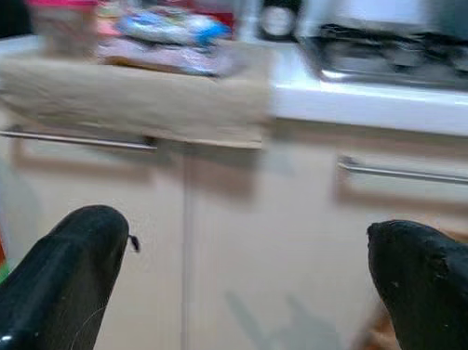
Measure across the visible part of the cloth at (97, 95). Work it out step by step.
Actual size ≈ 32.2 cm
Edges: (3, 95), (268, 95)
Apparent size = 268 − 3 = 265 px
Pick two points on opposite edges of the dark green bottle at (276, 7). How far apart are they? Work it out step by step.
Actual size ≈ 7.9 cm
Edges: (262, 4), (300, 12)
Apparent size = √((300 − 262)² + (12 − 4)²) = 39 px
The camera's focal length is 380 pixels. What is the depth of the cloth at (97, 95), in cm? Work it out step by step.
Distance from the camera = focal length × actual size / apparent size = 380 × 32.2 / 265 = 46.2 cm
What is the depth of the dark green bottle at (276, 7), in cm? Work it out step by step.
Distance from the camera = focal length × actual size / apparent size = 380 × 7.9 / 39 = 77.0 cm
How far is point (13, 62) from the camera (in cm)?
44.4
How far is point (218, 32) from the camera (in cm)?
45.5
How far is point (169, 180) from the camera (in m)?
0.502
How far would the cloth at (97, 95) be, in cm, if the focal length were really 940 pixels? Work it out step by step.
Distance from the camera = focal length × actual size / apparent size = 940 × 32.2 / 265 = 114.2 cm
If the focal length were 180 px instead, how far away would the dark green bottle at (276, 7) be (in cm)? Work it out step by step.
Distance from the camera = focal length × actual size / apparent size = 180 × 7.9 / 39 = 36.5 cm
